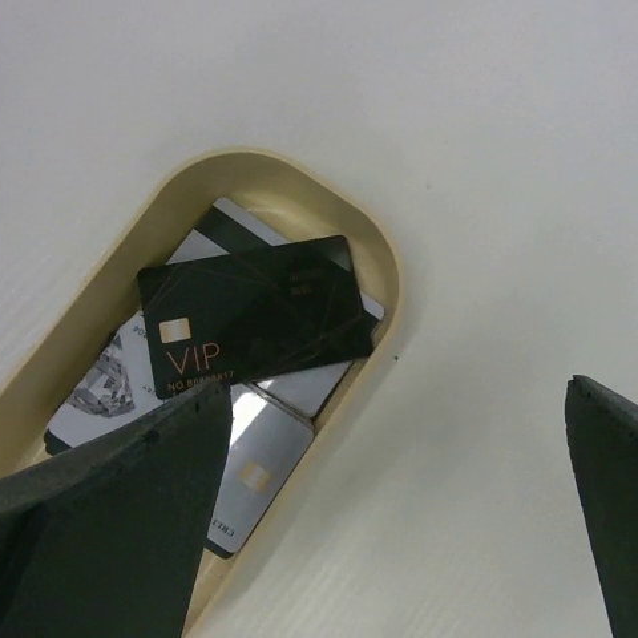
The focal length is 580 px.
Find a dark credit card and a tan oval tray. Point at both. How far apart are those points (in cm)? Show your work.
Dark credit card: at (255, 315), depth ≈ 22.8 cm
Tan oval tray: at (247, 176), depth ≈ 22.9 cm
Difference in the image plane ≈ 5.6 cm
Depth difference = 22.9 - 22.8 = 0.1 cm
Straight-line distance = sqrt(difference in the image plane^2 + depth difference^2) = sqrt(5.6^2 + 0.1^2) = 5.6 cm
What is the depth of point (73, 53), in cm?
25.5
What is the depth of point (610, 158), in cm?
27.5
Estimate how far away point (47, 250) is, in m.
0.240
